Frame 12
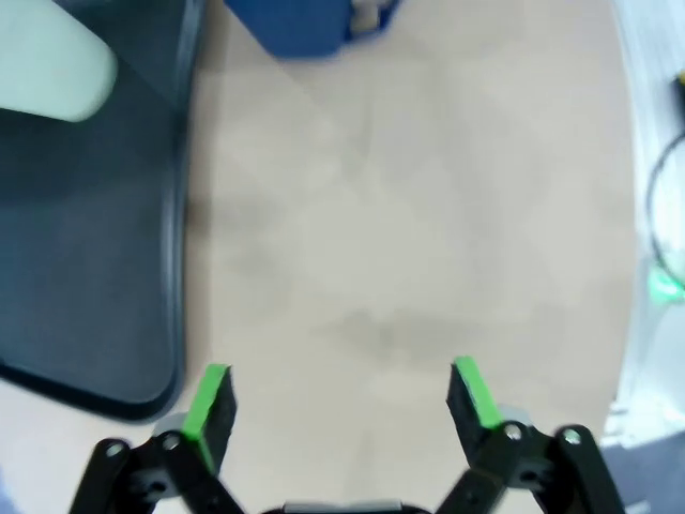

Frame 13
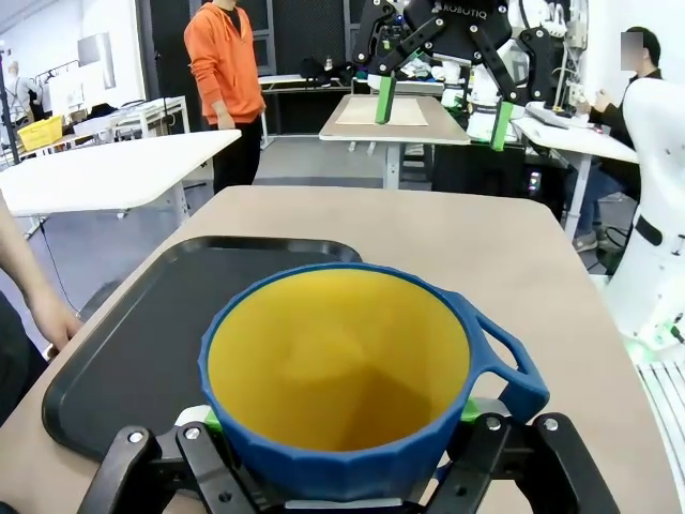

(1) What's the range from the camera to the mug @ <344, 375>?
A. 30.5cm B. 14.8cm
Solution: B.
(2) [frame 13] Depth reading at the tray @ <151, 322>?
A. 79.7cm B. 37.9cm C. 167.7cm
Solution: B.
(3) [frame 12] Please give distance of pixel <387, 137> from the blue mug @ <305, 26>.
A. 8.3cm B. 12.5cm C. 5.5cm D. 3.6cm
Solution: A.
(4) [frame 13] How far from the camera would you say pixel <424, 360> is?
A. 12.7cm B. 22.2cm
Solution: A.
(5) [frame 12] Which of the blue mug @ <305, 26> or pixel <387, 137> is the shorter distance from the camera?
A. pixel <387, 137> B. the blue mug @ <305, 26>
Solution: B.
